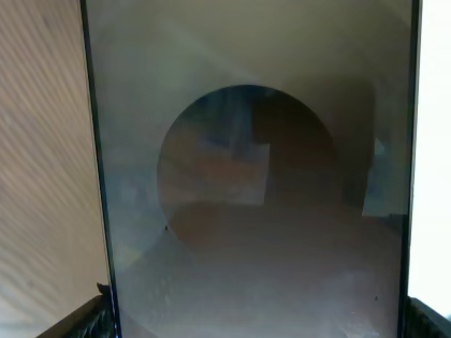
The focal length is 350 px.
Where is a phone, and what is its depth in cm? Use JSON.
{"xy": [253, 92], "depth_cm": 8.1}
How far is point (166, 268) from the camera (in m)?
0.09
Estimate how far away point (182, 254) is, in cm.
9.0
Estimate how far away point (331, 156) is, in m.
0.08
